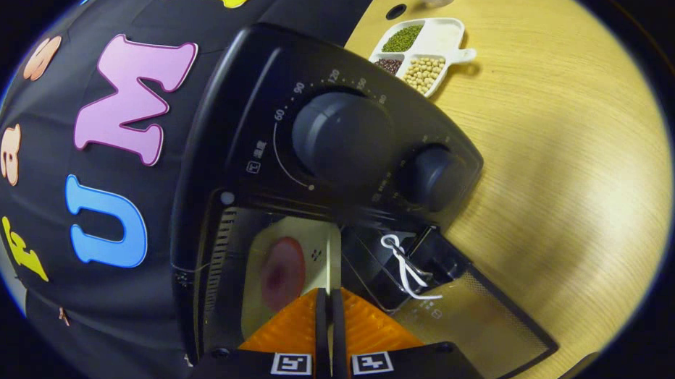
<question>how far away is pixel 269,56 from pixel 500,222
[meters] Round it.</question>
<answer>~0.19 m.</answer>
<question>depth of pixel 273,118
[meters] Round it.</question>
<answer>~0.08 m.</answer>
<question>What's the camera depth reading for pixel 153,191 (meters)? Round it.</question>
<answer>~0.50 m.</answer>
